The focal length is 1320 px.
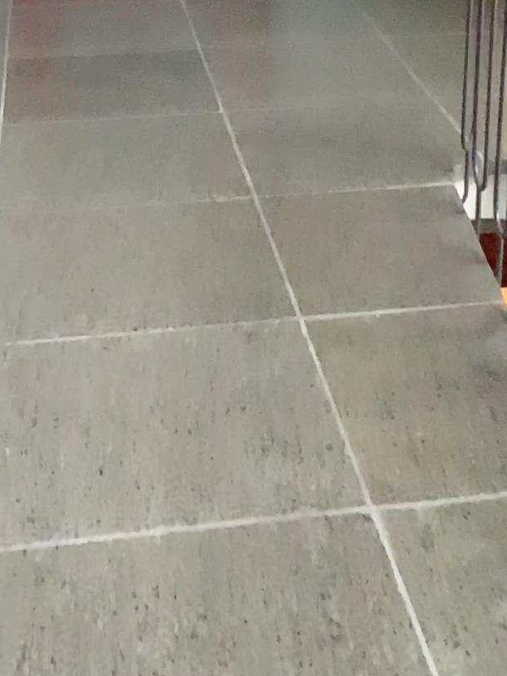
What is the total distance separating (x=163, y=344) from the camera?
283cm

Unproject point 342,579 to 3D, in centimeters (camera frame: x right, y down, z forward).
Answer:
(14, 38, 219)

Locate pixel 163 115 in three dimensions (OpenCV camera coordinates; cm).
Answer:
(-28, -68, 403)

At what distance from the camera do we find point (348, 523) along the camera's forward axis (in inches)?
90.8

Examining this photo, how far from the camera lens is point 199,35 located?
479cm

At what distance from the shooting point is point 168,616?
212cm

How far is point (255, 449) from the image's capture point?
2503 millimetres

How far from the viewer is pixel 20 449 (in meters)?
2.50

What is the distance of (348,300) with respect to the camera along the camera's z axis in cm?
299

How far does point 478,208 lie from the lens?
10.5ft

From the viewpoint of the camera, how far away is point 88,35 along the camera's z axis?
4779 mm

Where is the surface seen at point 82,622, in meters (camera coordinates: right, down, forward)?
(-0.26, 0.43, 2.11)
